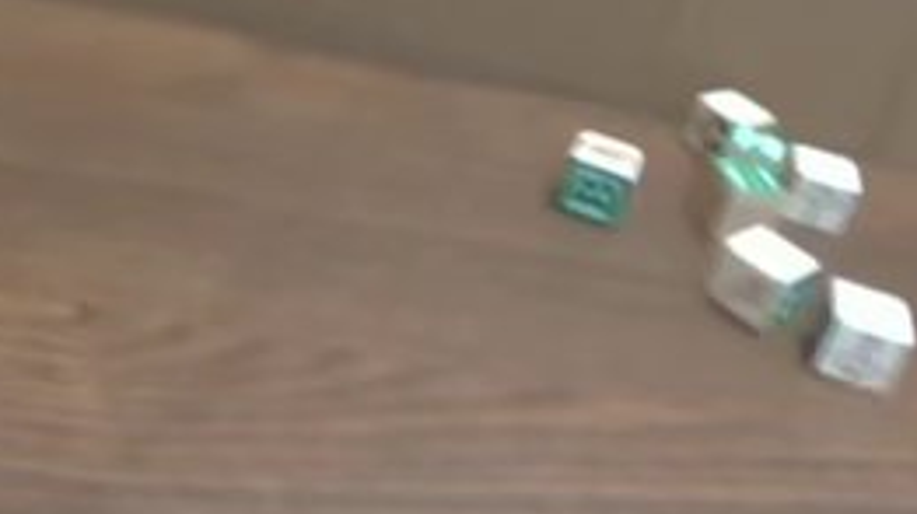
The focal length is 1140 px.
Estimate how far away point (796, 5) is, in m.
0.627
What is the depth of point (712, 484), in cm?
39.7
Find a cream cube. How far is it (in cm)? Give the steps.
Position in the image: (862, 344)
Endpoints: (851, 384), (880, 291)
Size in pixels = sqrt((880 - 851)^2 + (384 - 291)^2) = 97 px
True size ≈ 4.0 cm
Depth = focal length * true size / size in pixels = 1140 * 4.0 / 97 = 47.0 cm
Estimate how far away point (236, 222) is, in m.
0.475
